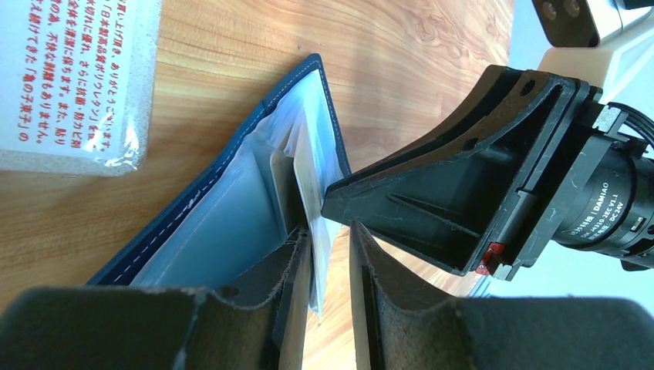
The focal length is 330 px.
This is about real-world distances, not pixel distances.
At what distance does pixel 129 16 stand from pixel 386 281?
0.09 metres

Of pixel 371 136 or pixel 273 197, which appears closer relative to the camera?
pixel 273 197

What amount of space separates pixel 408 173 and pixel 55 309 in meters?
0.14

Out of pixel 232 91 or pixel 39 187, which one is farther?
pixel 232 91

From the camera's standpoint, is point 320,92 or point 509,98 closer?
point 509,98

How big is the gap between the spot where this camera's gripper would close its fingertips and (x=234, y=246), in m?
0.04

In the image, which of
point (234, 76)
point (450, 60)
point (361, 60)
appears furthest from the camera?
point (450, 60)

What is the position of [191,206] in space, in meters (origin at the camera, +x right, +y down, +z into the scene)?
(-0.056, 0.007, 0.131)

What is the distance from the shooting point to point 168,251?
0.401 feet

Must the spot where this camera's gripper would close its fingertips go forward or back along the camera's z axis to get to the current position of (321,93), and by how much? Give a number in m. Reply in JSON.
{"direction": "forward", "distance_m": 0.033}

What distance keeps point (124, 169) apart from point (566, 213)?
0.585 feet

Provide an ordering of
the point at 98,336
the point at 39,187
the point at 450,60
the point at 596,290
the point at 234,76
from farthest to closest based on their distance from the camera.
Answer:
the point at 596,290 > the point at 450,60 > the point at 234,76 > the point at 39,187 > the point at 98,336

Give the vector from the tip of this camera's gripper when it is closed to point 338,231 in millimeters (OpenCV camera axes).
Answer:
(5, 11, 69)

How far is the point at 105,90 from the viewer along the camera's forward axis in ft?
0.26

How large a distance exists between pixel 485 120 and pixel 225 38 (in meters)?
0.12

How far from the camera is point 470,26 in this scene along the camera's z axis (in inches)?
15.59

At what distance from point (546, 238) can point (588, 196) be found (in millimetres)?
28

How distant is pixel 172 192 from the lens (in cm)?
12.6

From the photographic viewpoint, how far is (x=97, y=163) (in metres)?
0.08

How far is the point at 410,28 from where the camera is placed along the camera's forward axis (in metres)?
0.27

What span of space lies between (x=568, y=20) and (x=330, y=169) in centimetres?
13.5

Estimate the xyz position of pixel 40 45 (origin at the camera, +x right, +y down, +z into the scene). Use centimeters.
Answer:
(-6.1, -3.0, 6.9)

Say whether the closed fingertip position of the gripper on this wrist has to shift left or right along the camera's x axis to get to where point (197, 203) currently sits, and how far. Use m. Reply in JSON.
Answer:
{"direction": "left", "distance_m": 0.053}

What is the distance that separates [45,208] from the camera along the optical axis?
96 mm

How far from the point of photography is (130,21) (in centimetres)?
8.2

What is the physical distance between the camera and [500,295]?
0.72 meters

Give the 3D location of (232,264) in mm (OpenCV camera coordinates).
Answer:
(-42, 32, 139)
